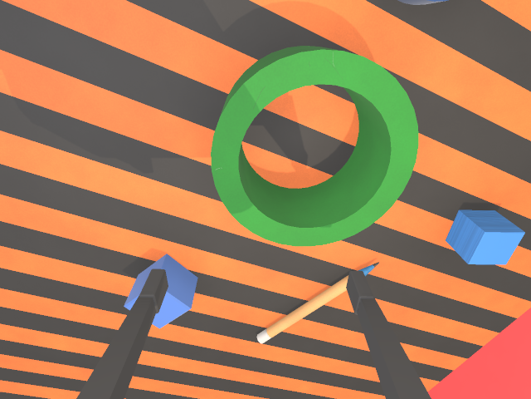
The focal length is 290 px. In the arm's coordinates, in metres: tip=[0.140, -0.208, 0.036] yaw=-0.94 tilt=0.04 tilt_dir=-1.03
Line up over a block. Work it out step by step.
Block: pixel (175, 293)
Where the gripper would land: (256, 233)
Offset right in the image ≈ -0.058 m
Offset up in the image ≈ -0.067 m
Image right, in the arm's axes = (cos(yaw), sin(yaw)) = (cos(-0.94), sin(-0.94)) = (0.590, -0.808)
Image up, in the arm's axes = (-sin(yaw), cos(yaw)) = (0.808, 0.590)
Move = offset right × image right + offset up × image up = -0.058 × (0.590, -0.808) + (-0.067) × (0.808, 0.590) = (-0.088, 0.007) m
Target = tip + move = (0.140, -0.208) + (-0.088, 0.007) = (0.052, -0.201) m
Length of the move = √((-0.088)² + 0.007²) = 0.088 m
Lined up to begin with (within 0.02 m)? 0.088 ≥ 0.02, so no
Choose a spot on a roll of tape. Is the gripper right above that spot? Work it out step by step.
Roll of tape: pixel (350, 186)
Where the gripper would land: (256, 233)
Offset right in the image ≈ 0.058 m
Offset up in the image ≈ 0.017 m
Image right, in the arm's axes = (cos(yaw), sin(yaw)) = (cos(-0.94), sin(-0.94)) = (0.590, -0.808)
Image up, in the arm's axes = (-sin(yaw), cos(yaw)) = (0.808, 0.590)
Move = offset right × image right + offset up × image up = 0.058 × (0.590, -0.808) + 0.017 × (0.808, 0.590) = (0.048, -0.037) m
Target = tip + move = (0.140, -0.208) + (0.048, -0.037) = (0.188, -0.245) m
Length of the move = √(0.048² + (-0.037)²) = 0.061 m
Lined up (within 0.02 m)? 0.061 ≥ 0.02, so no
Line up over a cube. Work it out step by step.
Cube: pixel (484, 237)
Where the gripper would land: (256, 233)
Offset right in the image ≈ 0.156 m
Offset up in the image ≈ -0.019 m
Image right, in the arm's axes = (cos(yaw), sin(yaw)) = (cos(-0.94), sin(-0.94)) = (0.590, -0.808)
Image up, in the arm's axes = (-sin(yaw), cos(yaw)) = (0.808, 0.590)
Move = offset right × image right + offset up × image up = 0.156 × (0.590, -0.808) + (-0.019) × (0.808, 0.590) = (0.077, -0.137) m
Target = tip + move = (0.140, -0.208) + (0.077, -0.137) = (0.217, -0.345) m
Length of the move = √(0.077² + (-0.137)²) = 0.157 m
Lined up to begin with (within 0.02 m)? 0.157 ≥ 0.02, so no
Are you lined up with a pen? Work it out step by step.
Pen: pixel (308, 307)
Where the gripper would land: (256, 233)
Offset right in the image ≈ 0.048 m
Offset up in the image ≈ -0.112 m
Image right, in the arm's axes = (cos(yaw), sin(yaw)) = (cos(-0.94), sin(-0.94)) = (0.590, -0.808)
Image up, in the arm's axes = (-sin(yaw), cos(yaw)) = (0.808, 0.590)
Move = offset right × image right + offset up × image up = 0.048 × (0.590, -0.808) + (-0.112) × (0.808, 0.590) = (-0.062, -0.105) m
Target = tip + move = (0.140, -0.208) + (-0.062, -0.105) = (0.078, -0.313) m
Length of the move = √((-0.062)² + (-0.105)²) = 0.122 m
Lined up (within 0.02 m)? 0.122 ≥ 0.02, so no
